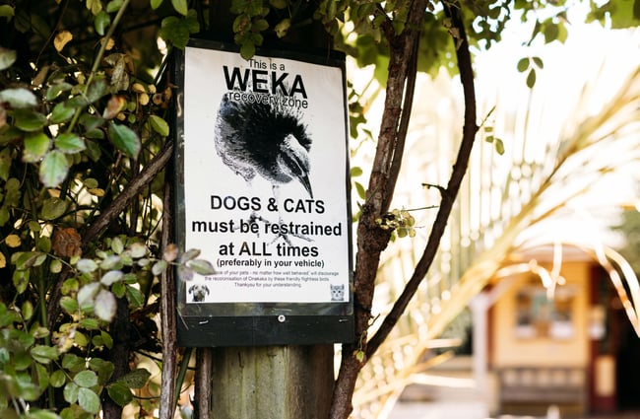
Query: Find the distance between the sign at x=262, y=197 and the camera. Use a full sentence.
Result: In camera coordinates, the sign at x=262, y=197 has a depth of 148 centimeters.
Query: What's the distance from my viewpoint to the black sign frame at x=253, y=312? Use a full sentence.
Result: Relative to the camera, the black sign frame at x=253, y=312 sits at a depth of 146 centimeters.
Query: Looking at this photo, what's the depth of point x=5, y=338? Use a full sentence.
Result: From the viewpoint of this photo, point x=5, y=338 is 132 centimeters away.
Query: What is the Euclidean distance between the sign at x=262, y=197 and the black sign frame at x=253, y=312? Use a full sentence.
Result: In the real scene, the sign at x=262, y=197 and the black sign frame at x=253, y=312 are separated by 13 centimeters, point to point.
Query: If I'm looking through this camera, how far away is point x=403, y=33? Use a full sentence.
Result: From where the picture was taken, point x=403, y=33 is about 155 centimeters away.
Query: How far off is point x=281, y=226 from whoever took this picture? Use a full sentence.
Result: In this image, the depth of point x=281, y=226 is roughly 149 centimeters.
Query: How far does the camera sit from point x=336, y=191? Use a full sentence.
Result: Point x=336, y=191 lies at roughly 153 centimeters from the camera.
